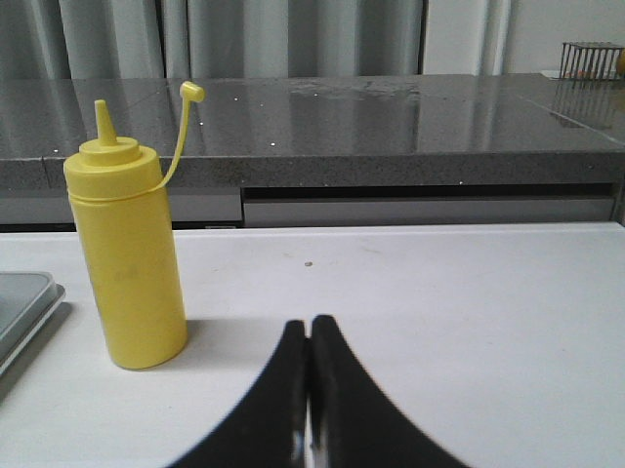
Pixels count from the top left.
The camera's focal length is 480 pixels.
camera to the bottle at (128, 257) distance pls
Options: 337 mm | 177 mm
337 mm
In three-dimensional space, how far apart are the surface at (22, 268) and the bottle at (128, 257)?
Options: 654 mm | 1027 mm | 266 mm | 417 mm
266 mm
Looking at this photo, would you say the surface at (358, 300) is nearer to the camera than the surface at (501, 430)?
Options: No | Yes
No
